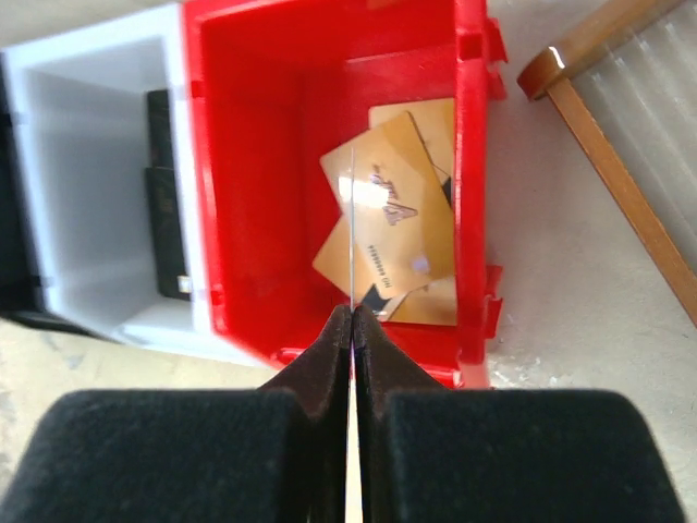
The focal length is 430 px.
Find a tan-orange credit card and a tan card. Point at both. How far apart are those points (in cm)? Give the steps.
Tan-orange credit card: at (403, 231), depth ≈ 22.2 cm
Tan card: at (433, 114), depth ≈ 20.6 cm
Offset across the image ≈ 5.7 cm
Depth offset = 22.2 − 20.6 = 1.6 cm
Straight-line distance = √(offset across the image² + depth offset²) = √(5.7² + 1.6²) = 5.9 cm
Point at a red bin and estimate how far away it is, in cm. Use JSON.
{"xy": [289, 73], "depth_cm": 21.8}
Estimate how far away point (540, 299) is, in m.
0.208
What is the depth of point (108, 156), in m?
0.260
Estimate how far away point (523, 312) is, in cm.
21.3
